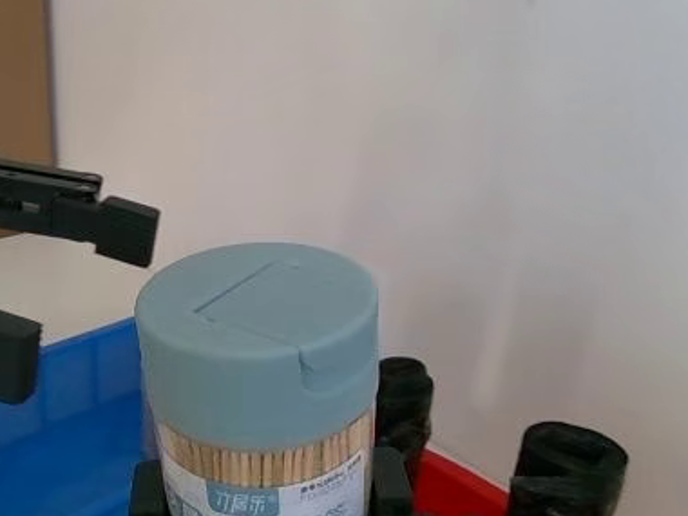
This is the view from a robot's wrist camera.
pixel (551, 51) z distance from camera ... 46.3 cm
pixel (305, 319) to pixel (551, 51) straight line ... 38.9 cm
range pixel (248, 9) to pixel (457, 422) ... 38.7 cm
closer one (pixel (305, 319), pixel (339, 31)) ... pixel (305, 319)
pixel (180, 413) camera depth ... 12.4 cm
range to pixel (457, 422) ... 58.2 cm
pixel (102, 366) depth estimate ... 55.9 cm
